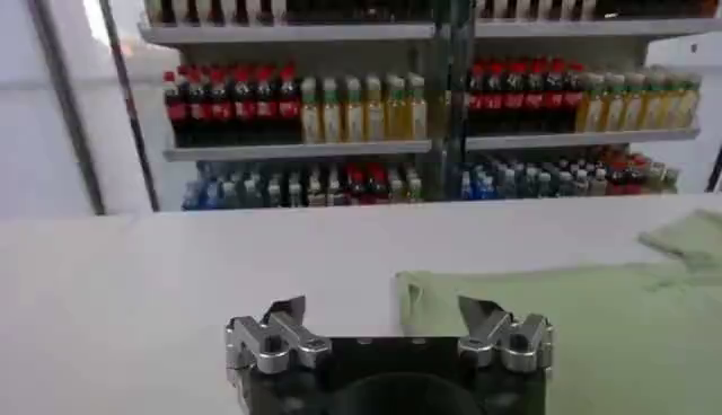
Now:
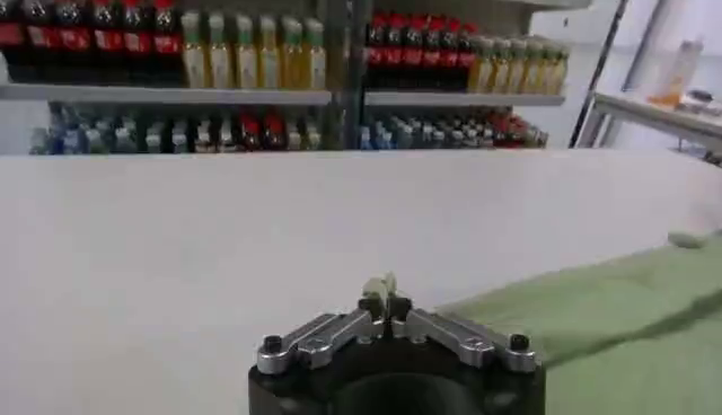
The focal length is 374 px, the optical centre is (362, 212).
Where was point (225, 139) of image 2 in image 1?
[333, 187]
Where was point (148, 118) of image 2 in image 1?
[270, 170]
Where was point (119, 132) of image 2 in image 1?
[247, 183]
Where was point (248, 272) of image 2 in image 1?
[378, 315]
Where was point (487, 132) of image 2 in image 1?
[600, 172]
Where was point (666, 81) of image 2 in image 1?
out of view
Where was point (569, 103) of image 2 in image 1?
[704, 135]
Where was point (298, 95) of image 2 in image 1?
[400, 144]
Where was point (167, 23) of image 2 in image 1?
[290, 90]
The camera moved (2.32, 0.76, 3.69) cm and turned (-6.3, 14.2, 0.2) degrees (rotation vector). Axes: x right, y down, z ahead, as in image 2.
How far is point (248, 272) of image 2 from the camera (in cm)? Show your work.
In image 1: (378, 315)
Lens distortion: small
Without the rotation = (378, 315) rotated by (6.3, -14.2, -0.2) degrees = (285, 273)
Disparity in x = 285 - 248 = 37 px
Pixels from centre = 285 - 362 = -77 px
Depth = (focal length * move right - pixels from centre * move ahead) / disparity = (374 * 2.32 - (-77) * 3.69) / 37 = (867.68 - (-284.13)) / 37 = 1151.81 / 37 = 31.1 cm
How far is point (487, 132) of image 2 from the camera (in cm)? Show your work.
In image 1: (600, 172)
Lens distortion: small
Without the rotation = (600, 172) rotated by (6.3, -14.2, -0.2) degrees = (488, 136)
Disparity in y = 136 - 132 = 4 px, too small to triangulate
Depth by eye ~ 149.9 cm
